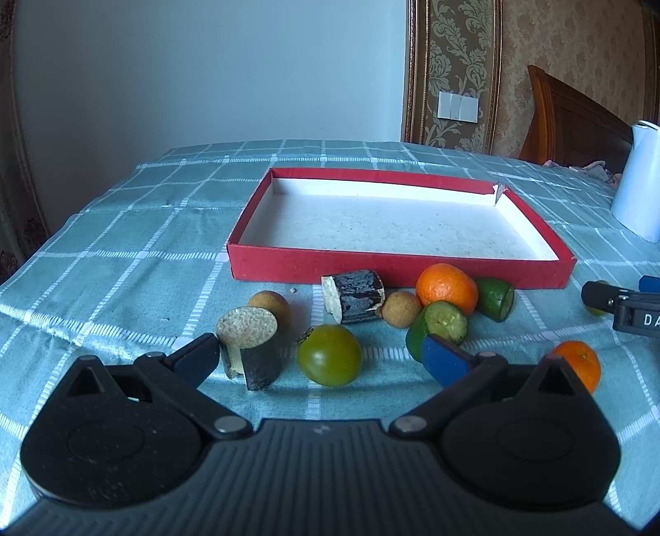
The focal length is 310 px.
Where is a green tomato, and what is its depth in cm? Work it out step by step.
Pixel: (328, 350)
Edge pixels: (297, 355), (361, 355)
Apparent size = 361 - 297 = 64 px
Physical size ≈ 3.3 cm
Depth = focal length · physical size / apparent size = 310 · 3.3 / 64 = 16.0 cm
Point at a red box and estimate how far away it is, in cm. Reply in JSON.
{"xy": [287, 235], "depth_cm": 29.1}
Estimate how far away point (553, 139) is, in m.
0.897
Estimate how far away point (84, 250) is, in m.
0.273
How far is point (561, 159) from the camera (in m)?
0.956
